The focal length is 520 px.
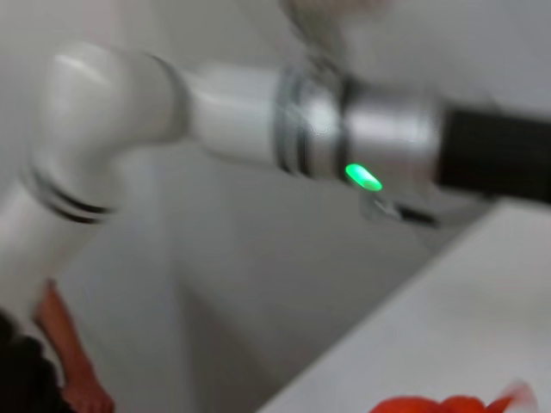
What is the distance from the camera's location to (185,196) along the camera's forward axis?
4.067 feet

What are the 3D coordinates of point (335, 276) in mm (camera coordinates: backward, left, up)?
(-1302, -135, -173)

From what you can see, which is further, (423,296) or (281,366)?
(281,366)

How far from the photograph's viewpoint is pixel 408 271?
4.226ft

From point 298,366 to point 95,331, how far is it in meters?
0.553

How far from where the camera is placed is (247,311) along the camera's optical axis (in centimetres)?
135.1

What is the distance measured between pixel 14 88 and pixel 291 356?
2.990ft

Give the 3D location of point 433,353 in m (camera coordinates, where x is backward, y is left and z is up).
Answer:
(-0.579, -0.168, -0.161)

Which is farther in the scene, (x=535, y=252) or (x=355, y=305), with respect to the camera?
(x=355, y=305)

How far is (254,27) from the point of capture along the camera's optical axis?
0.975 metres

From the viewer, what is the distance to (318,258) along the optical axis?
1287mm

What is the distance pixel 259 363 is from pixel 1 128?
0.841 metres

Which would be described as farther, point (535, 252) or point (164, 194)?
point (164, 194)

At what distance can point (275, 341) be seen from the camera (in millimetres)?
1378

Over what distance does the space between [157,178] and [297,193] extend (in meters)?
0.330

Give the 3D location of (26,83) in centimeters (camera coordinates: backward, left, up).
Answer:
(-102.0, 49.4, 24.0)

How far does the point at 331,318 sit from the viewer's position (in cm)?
134.4

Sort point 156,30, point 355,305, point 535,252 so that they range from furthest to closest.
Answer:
point 355,305
point 156,30
point 535,252

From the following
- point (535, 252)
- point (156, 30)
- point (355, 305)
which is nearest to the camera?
point (535, 252)

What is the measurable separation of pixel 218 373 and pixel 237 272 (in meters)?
0.321

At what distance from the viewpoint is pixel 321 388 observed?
67.8 cm

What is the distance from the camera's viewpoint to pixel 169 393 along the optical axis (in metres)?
1.471

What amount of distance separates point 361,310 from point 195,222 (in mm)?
474
